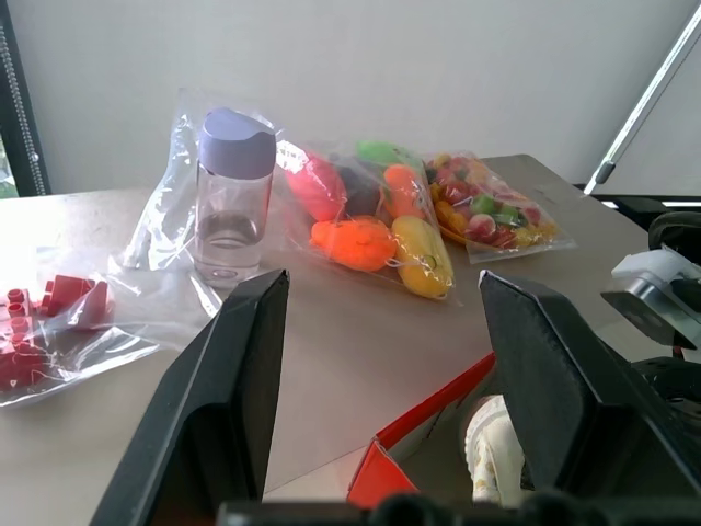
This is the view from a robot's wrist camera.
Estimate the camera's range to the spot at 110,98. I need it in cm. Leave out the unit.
49.5
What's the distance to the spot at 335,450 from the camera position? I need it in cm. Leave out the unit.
26.8
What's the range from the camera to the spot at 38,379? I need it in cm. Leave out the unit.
25.4
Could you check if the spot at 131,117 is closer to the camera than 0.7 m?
Yes.
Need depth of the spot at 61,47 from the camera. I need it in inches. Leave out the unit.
17.7
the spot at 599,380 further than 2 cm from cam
Yes.
